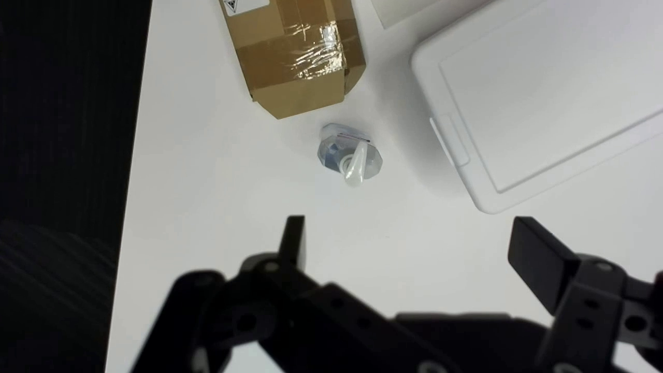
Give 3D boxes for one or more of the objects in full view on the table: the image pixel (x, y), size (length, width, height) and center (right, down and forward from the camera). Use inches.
clear pump bottle: [346, 151], [2.8, 1.9, 5.2], [0.8, -1.7, 17.9] in

